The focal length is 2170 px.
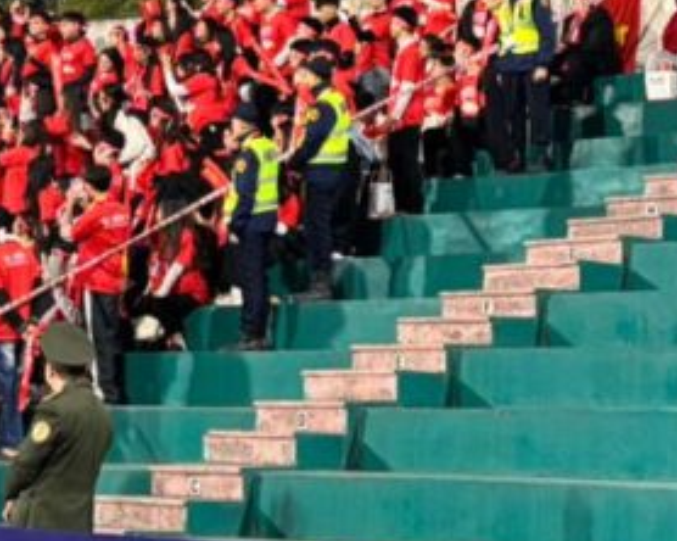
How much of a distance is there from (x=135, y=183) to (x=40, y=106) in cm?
308

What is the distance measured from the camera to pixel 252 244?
1376cm

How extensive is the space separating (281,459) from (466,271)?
2260 mm

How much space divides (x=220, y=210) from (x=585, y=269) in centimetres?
366

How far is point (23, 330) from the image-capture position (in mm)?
14717

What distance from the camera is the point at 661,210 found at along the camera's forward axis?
43.8ft

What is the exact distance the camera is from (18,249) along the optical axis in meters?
15.0

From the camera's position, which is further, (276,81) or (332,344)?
(276,81)

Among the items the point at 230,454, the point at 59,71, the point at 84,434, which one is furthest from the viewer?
the point at 59,71

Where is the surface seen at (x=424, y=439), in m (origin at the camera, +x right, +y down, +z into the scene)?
(0.46, 0.90, 11.56)

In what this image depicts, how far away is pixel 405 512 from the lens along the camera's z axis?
10611mm

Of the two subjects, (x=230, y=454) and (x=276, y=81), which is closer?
(x=230, y=454)

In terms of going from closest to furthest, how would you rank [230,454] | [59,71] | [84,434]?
[84,434] < [230,454] < [59,71]

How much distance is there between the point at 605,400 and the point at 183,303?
4.54m

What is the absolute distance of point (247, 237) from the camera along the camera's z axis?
13768mm

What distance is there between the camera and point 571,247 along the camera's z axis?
43.7 ft

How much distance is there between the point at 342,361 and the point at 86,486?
403 cm

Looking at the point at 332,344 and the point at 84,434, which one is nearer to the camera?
the point at 84,434

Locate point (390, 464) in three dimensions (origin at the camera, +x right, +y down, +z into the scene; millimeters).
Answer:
(283, 1042, 11730)

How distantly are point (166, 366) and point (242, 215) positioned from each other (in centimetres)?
117

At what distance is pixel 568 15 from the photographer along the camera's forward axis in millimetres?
18380

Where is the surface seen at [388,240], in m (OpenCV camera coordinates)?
(0.35, -0.21, 15.04)

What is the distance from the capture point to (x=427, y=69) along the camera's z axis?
15742 millimetres
